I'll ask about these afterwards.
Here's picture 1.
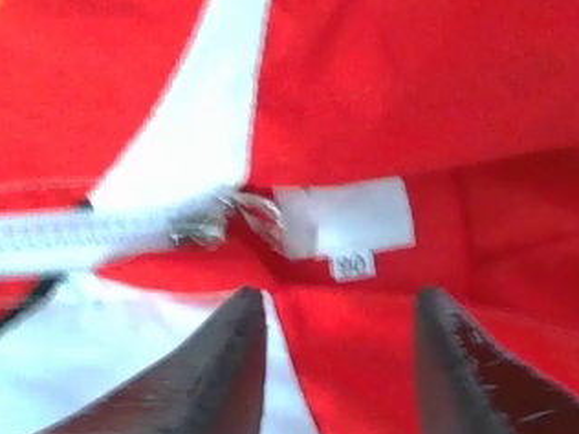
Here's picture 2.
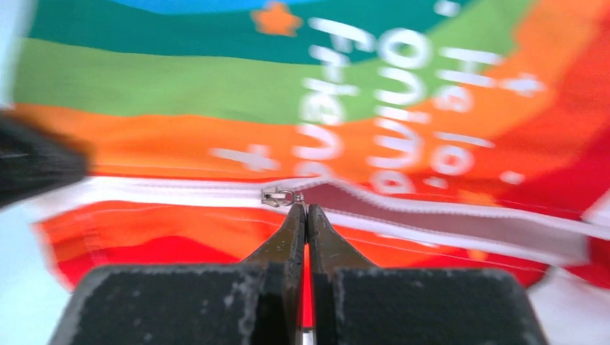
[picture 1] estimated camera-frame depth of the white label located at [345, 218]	17.5 cm
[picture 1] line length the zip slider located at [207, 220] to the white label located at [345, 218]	3.2 cm
